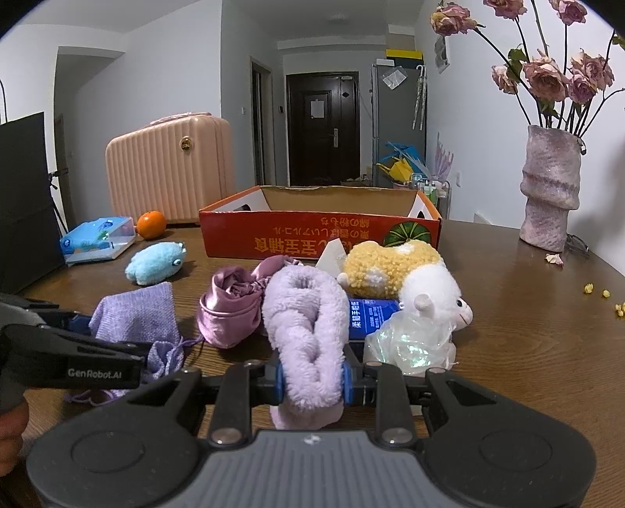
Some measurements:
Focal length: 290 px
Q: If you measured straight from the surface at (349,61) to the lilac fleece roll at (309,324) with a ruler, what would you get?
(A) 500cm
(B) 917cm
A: (A) 500cm
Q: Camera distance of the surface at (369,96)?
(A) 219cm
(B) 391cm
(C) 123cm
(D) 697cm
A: (B) 391cm
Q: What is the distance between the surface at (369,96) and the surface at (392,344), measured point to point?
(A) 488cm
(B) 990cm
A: (A) 488cm
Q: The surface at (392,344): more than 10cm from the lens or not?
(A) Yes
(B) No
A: (A) Yes
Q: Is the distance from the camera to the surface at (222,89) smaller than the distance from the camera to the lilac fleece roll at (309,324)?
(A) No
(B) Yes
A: (A) No
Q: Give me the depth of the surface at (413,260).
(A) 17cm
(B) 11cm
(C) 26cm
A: (C) 26cm
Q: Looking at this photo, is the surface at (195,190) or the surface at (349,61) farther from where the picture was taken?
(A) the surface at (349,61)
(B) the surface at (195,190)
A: (A) the surface at (349,61)
